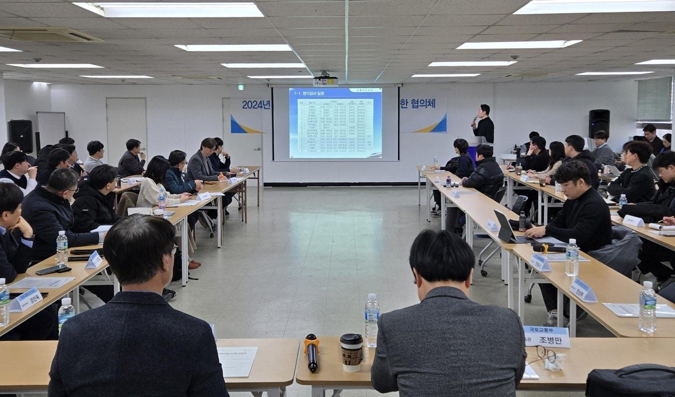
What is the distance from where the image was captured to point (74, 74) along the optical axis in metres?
11.6

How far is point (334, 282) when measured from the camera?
594 centimetres

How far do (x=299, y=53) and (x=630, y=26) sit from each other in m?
4.04

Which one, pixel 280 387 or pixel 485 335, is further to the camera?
pixel 280 387

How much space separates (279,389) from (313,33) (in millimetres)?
4518

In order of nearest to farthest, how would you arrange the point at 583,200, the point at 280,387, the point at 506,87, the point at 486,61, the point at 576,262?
the point at 280,387
the point at 576,262
the point at 583,200
the point at 486,61
the point at 506,87

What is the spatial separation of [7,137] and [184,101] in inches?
168

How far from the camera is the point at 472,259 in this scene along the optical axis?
1.88 meters

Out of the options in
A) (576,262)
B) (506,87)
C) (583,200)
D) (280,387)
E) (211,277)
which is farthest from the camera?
(506,87)

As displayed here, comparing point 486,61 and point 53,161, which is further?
point 486,61

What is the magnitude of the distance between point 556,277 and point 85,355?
2.88 m

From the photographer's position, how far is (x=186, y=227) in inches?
239

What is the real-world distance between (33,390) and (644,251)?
498 centimetres

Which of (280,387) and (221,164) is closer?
(280,387)

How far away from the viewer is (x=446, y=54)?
818 cm

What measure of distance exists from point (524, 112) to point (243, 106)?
23.6 feet

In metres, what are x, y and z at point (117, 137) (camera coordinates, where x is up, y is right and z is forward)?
(1.57, -5.69, 14.70)

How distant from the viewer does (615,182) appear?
24.0ft

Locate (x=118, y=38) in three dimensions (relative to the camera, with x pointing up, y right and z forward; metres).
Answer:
(1.82, -2.50, 6.47)

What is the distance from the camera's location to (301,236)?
8367mm

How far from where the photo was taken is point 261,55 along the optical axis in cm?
809

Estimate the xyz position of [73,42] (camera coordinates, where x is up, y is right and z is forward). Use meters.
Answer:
(1.88, -3.19, 6.84)

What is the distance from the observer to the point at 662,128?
1398 cm
